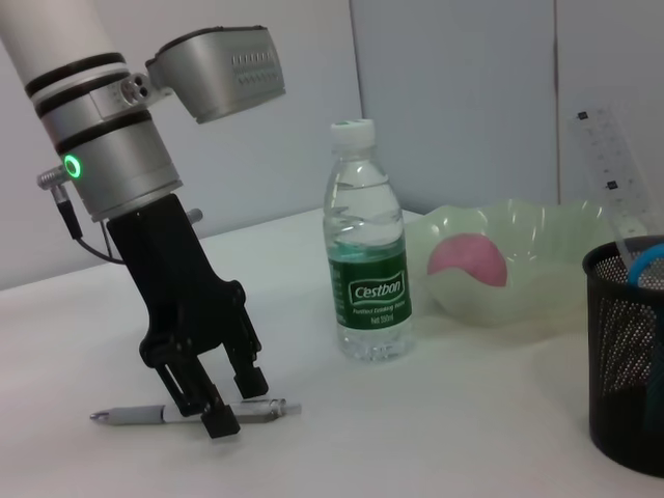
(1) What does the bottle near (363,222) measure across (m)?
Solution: 0.057 meters
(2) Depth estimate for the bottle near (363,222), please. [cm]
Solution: 44.2 centimeters
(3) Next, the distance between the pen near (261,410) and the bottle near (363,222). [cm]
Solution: 14.6 centimeters
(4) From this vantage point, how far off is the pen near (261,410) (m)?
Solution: 0.423 meters
